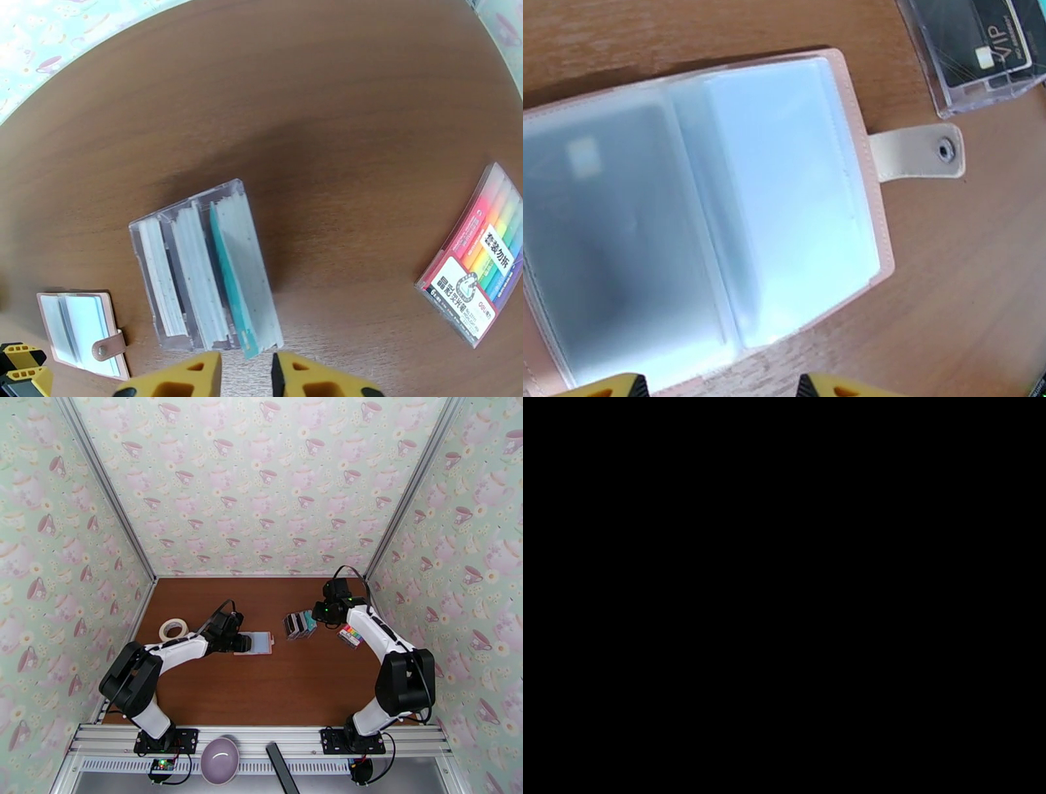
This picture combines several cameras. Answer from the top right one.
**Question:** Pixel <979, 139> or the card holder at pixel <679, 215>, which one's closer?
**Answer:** the card holder at pixel <679, 215>

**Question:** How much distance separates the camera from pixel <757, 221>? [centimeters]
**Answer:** 13.9 cm

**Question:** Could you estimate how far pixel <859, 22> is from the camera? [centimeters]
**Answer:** 17.9 cm

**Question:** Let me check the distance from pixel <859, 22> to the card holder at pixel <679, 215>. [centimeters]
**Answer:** 12.6 cm

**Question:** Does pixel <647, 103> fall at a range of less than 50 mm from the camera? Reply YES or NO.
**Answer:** NO

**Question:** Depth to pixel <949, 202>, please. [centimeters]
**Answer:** 21.6 cm

